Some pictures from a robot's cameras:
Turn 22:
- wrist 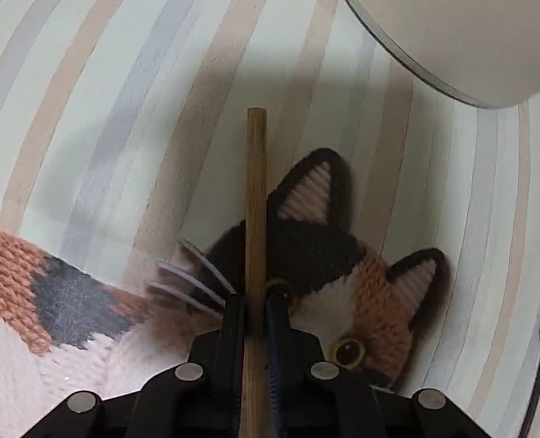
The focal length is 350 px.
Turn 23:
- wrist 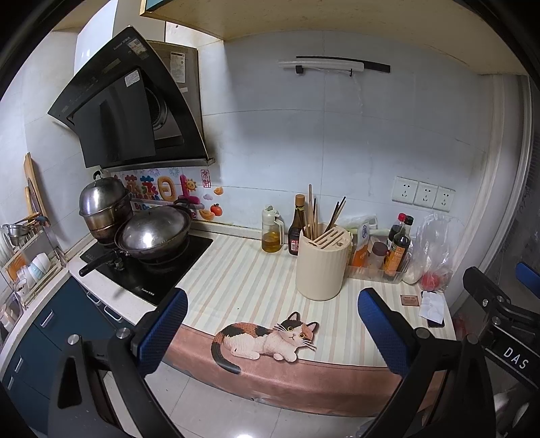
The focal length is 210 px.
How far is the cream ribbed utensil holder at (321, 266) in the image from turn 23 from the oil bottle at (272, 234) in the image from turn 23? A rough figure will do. 308 millimeters or so.
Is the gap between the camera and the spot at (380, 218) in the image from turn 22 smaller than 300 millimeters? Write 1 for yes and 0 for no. 1
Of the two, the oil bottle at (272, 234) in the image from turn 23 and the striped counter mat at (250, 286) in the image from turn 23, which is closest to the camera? Should be the striped counter mat.
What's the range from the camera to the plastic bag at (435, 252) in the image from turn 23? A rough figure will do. Approximately 613 millimeters.
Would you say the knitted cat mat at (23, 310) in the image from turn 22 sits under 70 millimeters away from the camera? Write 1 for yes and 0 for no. 0
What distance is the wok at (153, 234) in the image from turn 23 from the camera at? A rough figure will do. 716 millimeters from the camera.
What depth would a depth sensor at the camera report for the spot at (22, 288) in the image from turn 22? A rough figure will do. Looks like 127 millimeters.
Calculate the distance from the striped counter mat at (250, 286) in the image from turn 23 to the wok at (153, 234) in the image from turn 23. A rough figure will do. It comes to 427 millimeters.
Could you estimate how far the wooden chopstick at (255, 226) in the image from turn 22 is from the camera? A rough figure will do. It's about 131 millimeters away.
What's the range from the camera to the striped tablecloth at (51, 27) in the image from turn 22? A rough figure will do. Roughly 135 millimeters from the viewpoint.
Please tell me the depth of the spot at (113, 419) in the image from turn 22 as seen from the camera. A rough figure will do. 61 millimeters from the camera.
